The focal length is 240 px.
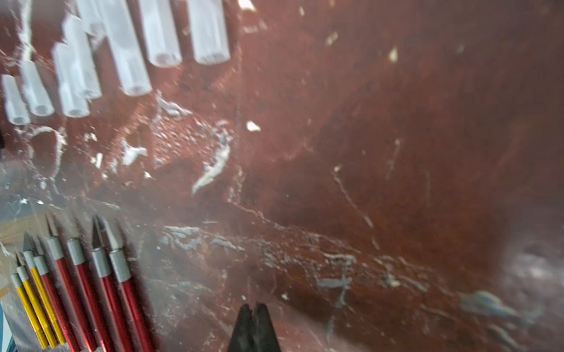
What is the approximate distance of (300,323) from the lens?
104mm

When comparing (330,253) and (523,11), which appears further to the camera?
(330,253)

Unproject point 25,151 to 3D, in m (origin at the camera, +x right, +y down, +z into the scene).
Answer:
(-0.252, -0.022, 0.206)

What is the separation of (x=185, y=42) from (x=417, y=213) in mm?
104

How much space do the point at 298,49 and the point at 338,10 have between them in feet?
0.05

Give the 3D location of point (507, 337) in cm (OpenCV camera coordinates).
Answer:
(6.0, 4.1, 7.4)

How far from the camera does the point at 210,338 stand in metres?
0.13

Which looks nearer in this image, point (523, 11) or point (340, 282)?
point (523, 11)

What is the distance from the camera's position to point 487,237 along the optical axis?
7.1cm

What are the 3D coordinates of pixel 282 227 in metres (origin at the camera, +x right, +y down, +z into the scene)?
(-0.001, 0.019, 0.098)

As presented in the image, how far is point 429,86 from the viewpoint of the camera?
69 millimetres

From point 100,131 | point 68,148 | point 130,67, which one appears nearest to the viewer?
point 130,67

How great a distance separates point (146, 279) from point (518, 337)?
0.575 ft

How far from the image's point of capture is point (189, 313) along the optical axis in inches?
5.44

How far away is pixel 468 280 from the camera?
75 millimetres

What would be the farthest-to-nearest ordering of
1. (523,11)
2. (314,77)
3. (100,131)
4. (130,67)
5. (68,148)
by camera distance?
(68,148), (100,131), (130,67), (314,77), (523,11)

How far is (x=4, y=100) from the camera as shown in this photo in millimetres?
204

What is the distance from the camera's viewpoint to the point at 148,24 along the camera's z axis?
0.09m

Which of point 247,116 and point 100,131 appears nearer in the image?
point 247,116

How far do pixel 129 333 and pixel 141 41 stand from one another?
20.1 centimetres

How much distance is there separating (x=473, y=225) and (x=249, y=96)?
7.8 cm

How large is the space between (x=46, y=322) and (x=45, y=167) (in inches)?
9.58

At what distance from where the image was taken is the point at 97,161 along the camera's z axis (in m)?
0.15
